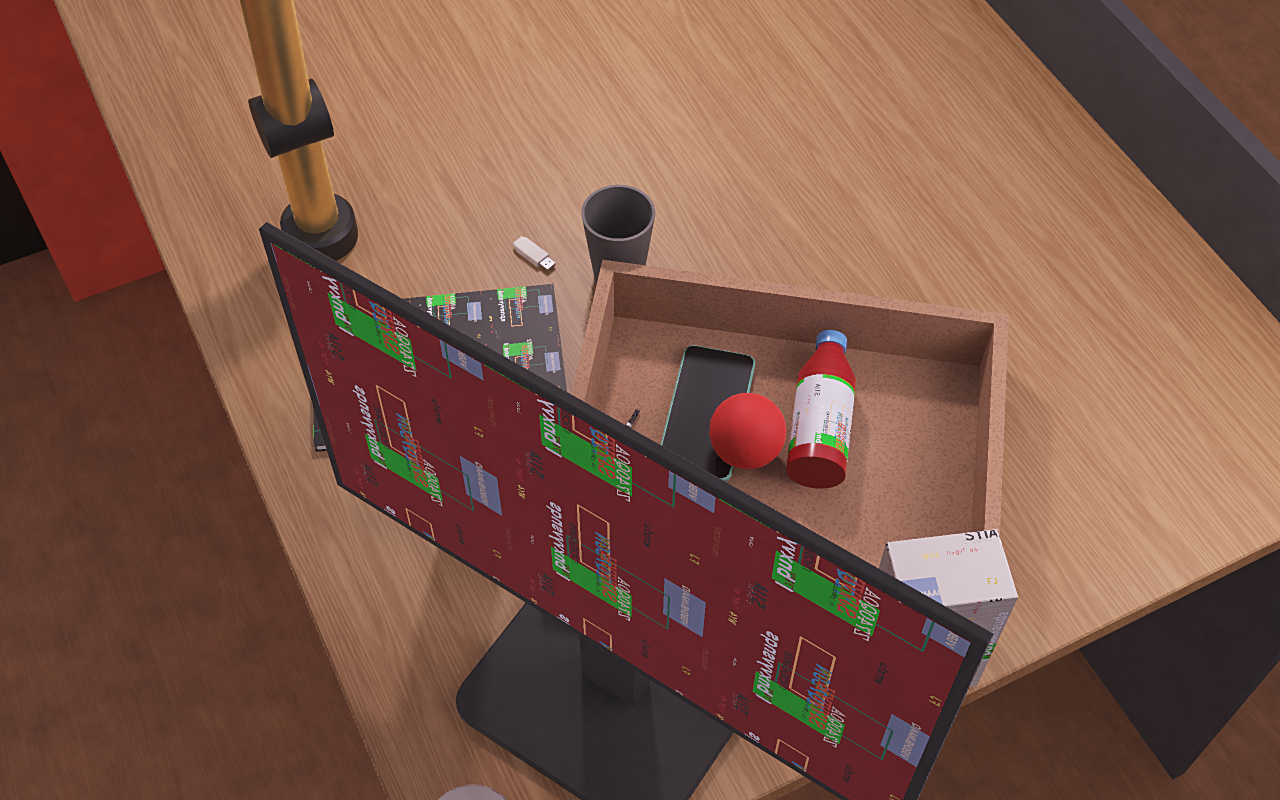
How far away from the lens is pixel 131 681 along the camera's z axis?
2.217m

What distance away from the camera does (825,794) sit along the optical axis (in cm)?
212.9

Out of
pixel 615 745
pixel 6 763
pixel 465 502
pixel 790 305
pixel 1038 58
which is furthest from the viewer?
pixel 6 763

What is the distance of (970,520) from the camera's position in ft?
4.712

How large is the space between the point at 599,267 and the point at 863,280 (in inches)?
10.99

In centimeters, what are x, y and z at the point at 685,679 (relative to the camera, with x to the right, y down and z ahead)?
(3.5, 21.6, 117.9)

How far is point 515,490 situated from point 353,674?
34.0 centimetres

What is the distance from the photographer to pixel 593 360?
1.448 meters

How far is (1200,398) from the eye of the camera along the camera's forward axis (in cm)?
151.9

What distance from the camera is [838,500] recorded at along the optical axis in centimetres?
144.8

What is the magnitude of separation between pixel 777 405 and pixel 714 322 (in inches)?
4.37

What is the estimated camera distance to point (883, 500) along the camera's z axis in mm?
1448

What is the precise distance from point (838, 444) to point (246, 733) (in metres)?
1.142

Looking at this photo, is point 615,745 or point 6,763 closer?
point 615,745

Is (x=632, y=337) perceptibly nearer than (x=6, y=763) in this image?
Yes

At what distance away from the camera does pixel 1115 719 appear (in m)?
2.194

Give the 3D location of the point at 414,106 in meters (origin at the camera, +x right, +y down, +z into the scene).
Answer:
(-0.256, -0.333, 1.737)
